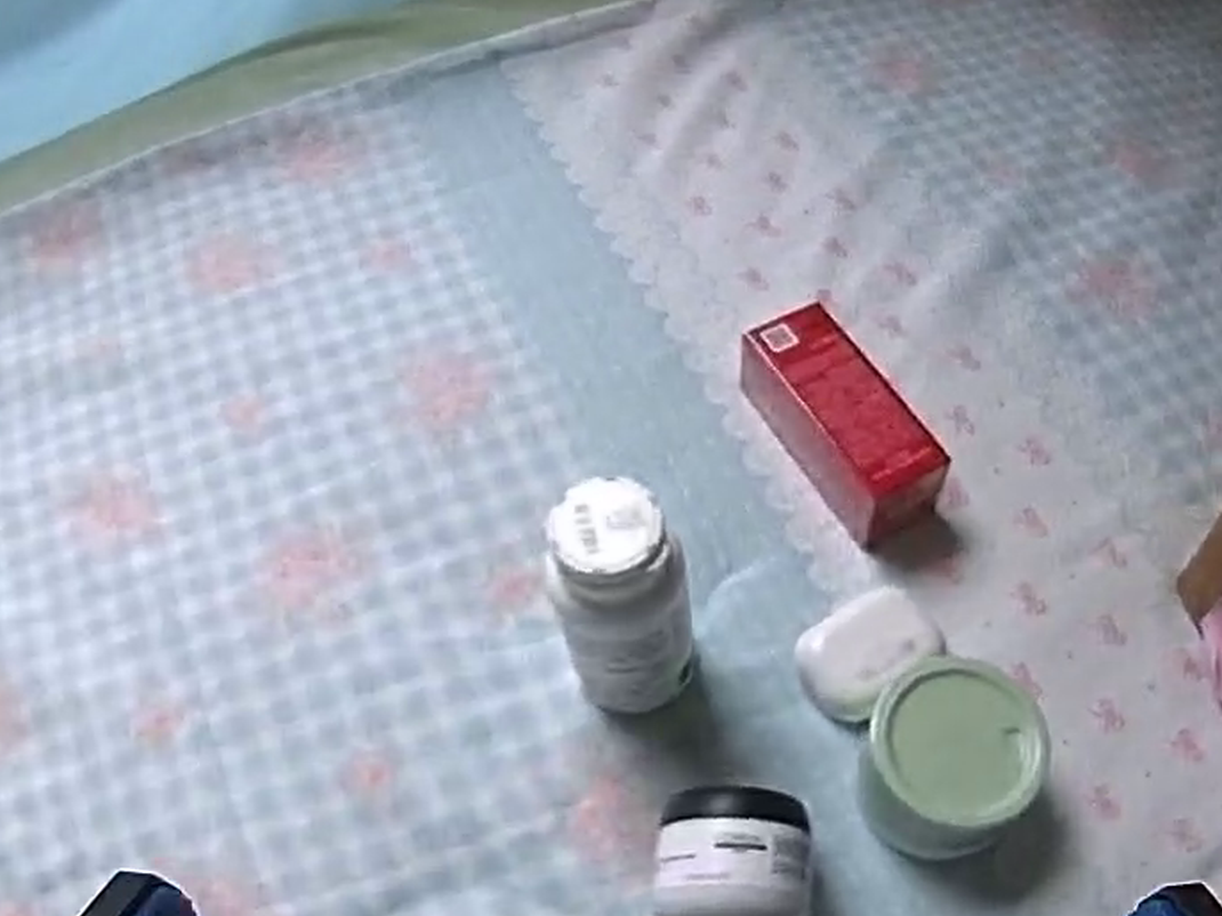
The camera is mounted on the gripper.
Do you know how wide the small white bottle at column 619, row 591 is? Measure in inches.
1.8 in
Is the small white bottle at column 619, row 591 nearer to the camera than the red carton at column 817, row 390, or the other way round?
The small white bottle
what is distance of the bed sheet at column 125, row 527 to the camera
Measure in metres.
0.470 m
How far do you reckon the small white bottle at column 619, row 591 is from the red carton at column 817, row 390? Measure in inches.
6.2 in
